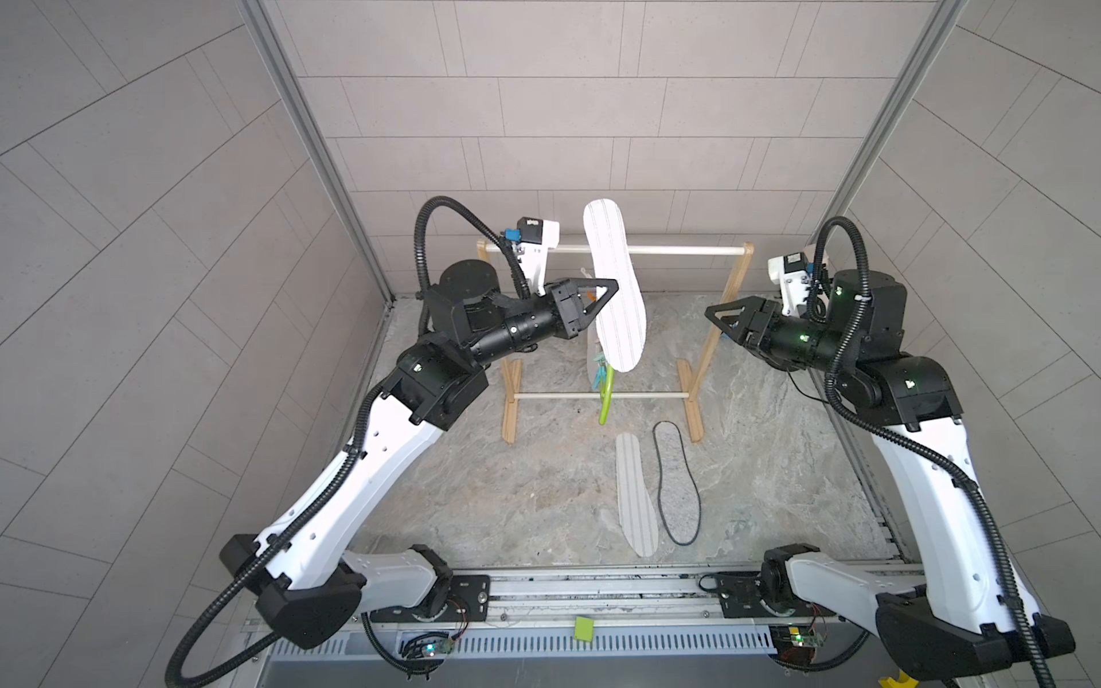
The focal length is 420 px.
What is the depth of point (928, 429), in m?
0.405
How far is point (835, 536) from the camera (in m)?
0.811
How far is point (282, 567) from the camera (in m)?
0.369
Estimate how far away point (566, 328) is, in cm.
46.9
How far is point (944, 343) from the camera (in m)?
0.759
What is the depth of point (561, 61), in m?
0.807
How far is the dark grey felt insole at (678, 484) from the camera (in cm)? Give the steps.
Edges: (674, 423), (683, 546)
Physical size ~ 24.9 cm
Size in pixels = sqrt((683 - 674)**2 + (546 - 423)**2) = 123 px
Distance = focal length * physical size / size in pixels = 420 * 24.9 / 123 = 85.0 cm
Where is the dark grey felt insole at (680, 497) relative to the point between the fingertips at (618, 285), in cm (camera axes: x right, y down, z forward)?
16.0, 39.6, 31.5
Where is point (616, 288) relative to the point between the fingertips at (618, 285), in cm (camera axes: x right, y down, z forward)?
-0.3, 0.5, -0.5
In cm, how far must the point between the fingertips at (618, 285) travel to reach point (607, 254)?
4.1
